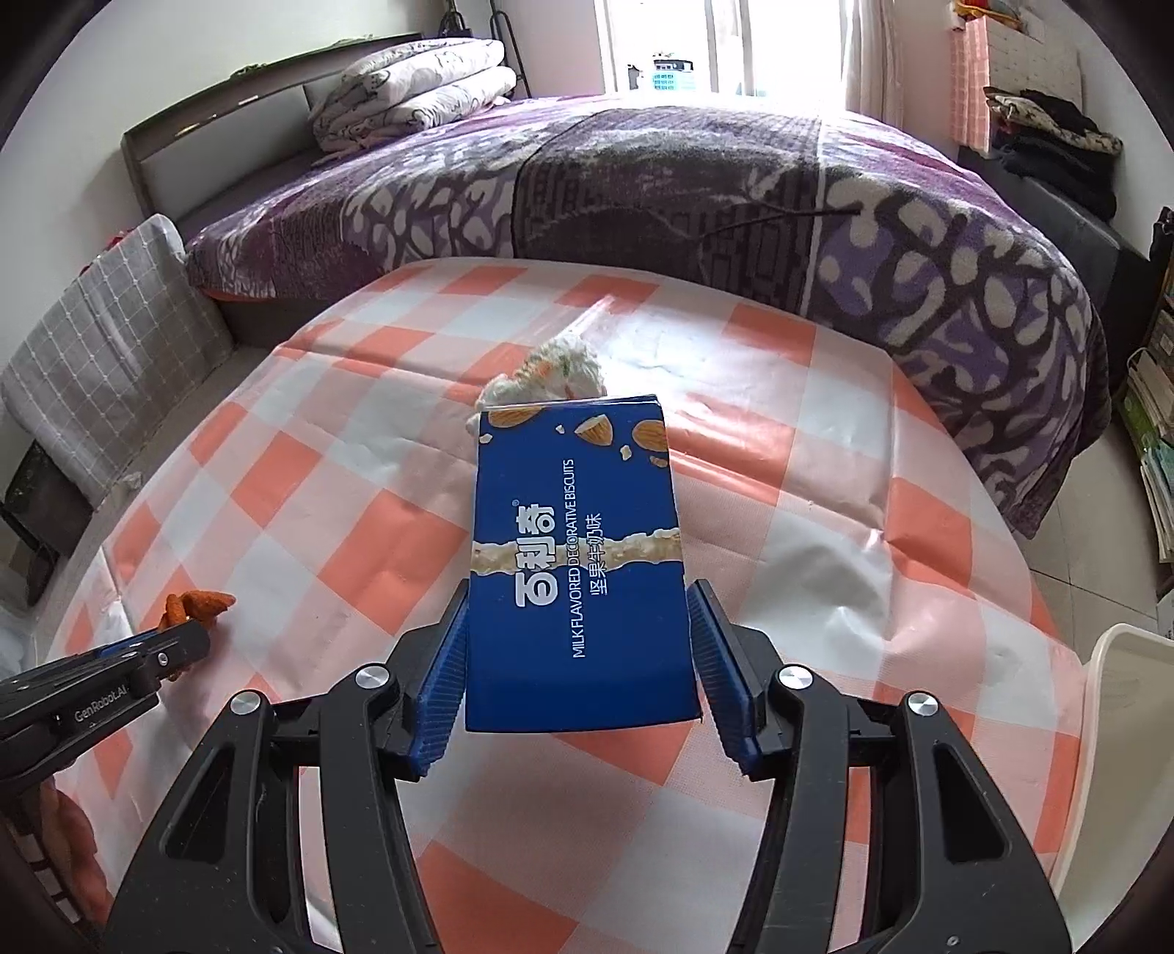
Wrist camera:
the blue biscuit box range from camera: 109 mm.
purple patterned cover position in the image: (660,191)
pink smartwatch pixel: No pink smartwatch in view.
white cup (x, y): Not found.
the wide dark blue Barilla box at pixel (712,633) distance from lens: No wide dark blue Barilla box in this image.
